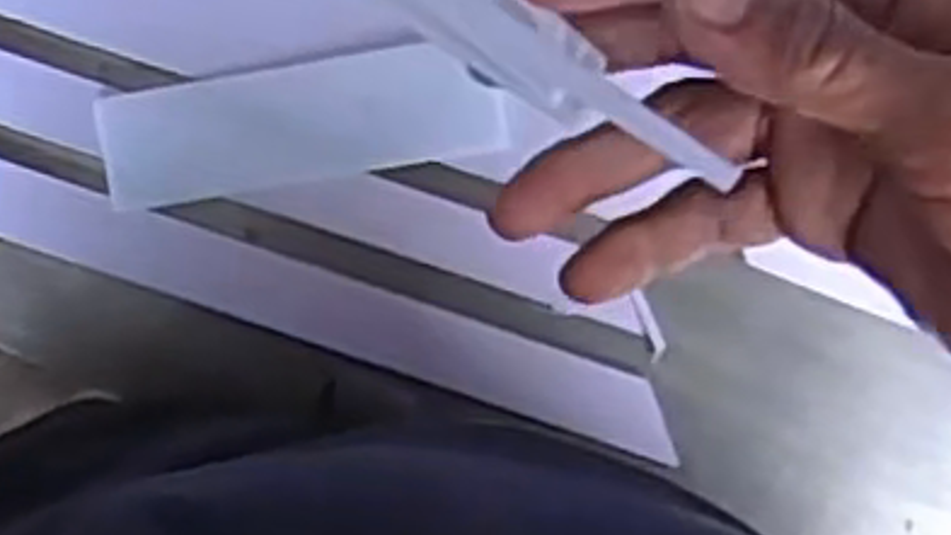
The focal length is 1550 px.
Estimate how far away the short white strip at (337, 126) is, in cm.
51.0
